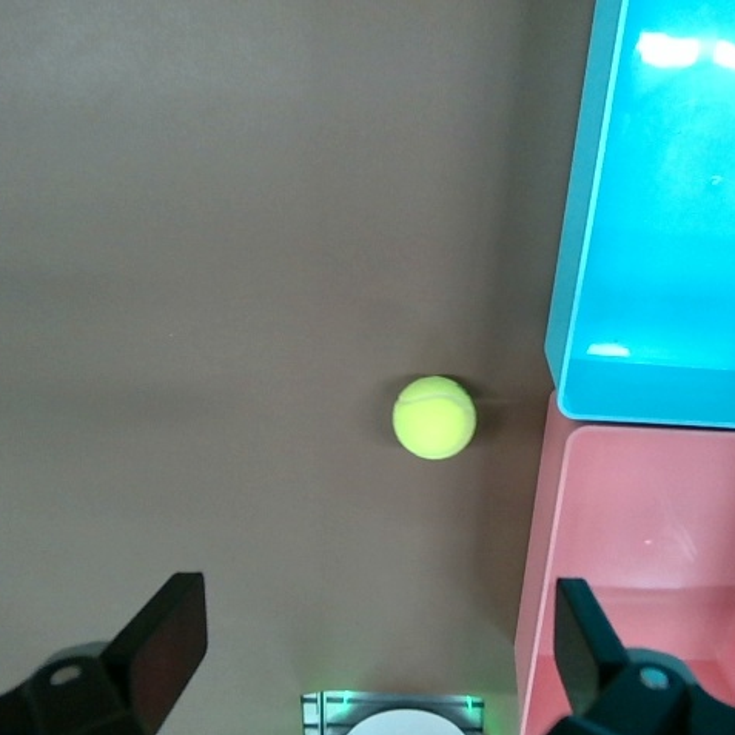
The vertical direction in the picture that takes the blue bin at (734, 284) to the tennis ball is down.
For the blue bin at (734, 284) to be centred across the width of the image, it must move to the left.
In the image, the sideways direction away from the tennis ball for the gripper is left.
